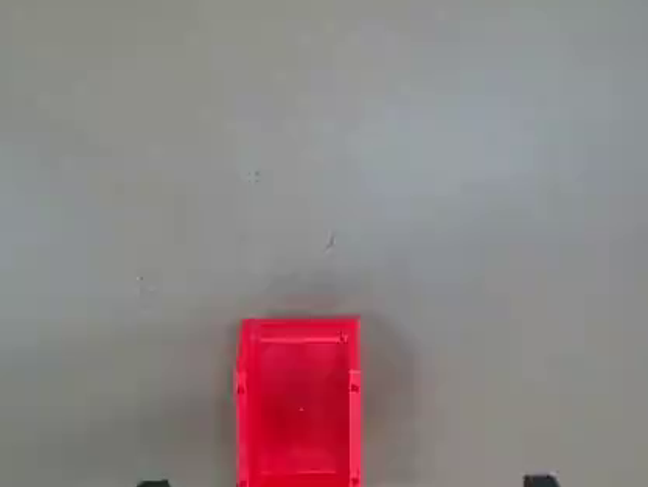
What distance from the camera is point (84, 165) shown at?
24.39 inches

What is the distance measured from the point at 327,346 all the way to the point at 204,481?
194 mm

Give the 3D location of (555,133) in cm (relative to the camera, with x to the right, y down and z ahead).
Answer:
(23.3, -11.1, 58.9)

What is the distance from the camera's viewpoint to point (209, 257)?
0.616 metres

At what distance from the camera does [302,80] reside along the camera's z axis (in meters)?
0.602

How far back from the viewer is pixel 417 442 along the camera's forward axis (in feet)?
2.012

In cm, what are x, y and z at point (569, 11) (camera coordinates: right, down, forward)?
(24.3, -23.0, 58.3)

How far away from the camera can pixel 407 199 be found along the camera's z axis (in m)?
0.601

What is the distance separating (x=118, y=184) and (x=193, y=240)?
0.090 metres

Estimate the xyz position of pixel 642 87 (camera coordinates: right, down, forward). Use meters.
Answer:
(0.321, -0.157, 0.581)

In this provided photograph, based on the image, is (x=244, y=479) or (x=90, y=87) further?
(x=90, y=87)

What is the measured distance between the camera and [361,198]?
604 millimetres

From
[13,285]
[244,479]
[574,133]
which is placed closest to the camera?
[244,479]

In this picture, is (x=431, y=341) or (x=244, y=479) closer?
(x=244, y=479)

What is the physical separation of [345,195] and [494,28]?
0.221 metres

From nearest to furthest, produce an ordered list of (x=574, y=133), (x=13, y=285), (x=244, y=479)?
(x=244, y=479), (x=574, y=133), (x=13, y=285)

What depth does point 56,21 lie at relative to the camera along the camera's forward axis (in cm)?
61.5

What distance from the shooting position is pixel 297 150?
605 mm

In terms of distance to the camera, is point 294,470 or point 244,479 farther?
point 294,470

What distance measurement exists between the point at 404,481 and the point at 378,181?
0.314m

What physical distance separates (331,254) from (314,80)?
0.172 metres

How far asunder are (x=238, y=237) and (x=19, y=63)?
0.267m

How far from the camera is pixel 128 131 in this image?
0.615 metres
